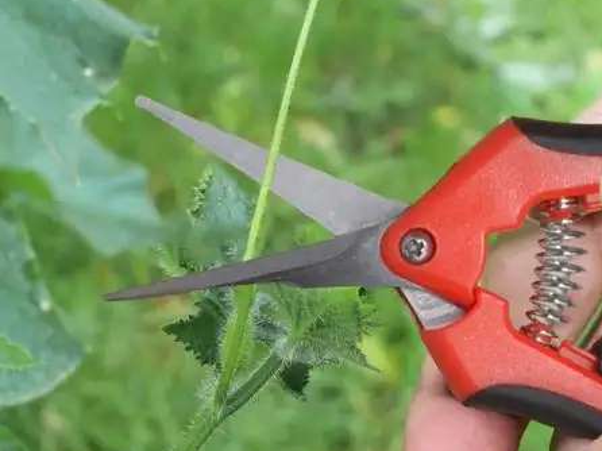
Physically, the coil spring near <554, 269> is about 30 mm in length.
The real width of the coil spring near <554, 269> is roughly 10 mm.
The vector from the coil spring near <554, 269> to the garden scissors near <539, 347> has a length of 21 mm.
